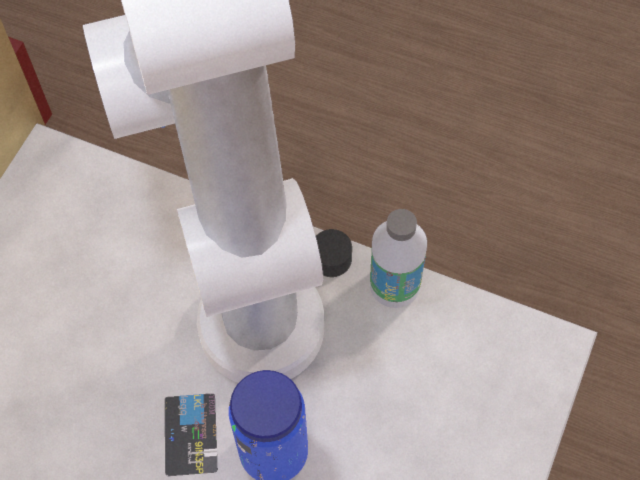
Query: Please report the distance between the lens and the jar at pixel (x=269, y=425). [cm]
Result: 100.4 centimeters
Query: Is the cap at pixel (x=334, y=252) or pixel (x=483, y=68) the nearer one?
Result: the cap at pixel (x=334, y=252)
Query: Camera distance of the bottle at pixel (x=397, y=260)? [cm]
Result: 112.6 centimeters
